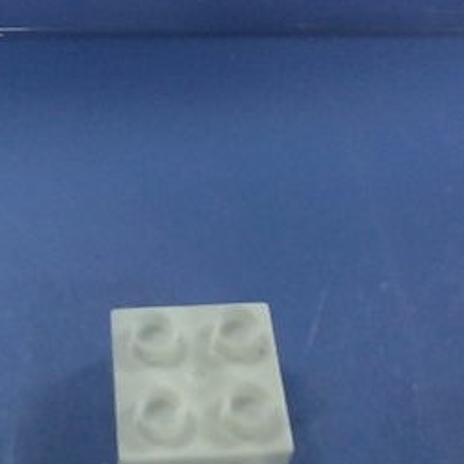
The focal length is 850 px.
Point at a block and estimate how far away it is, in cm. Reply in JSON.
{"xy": [195, 369], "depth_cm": 16.2}
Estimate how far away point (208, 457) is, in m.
0.15
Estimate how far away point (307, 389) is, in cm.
18.3
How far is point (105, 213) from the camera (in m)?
0.21
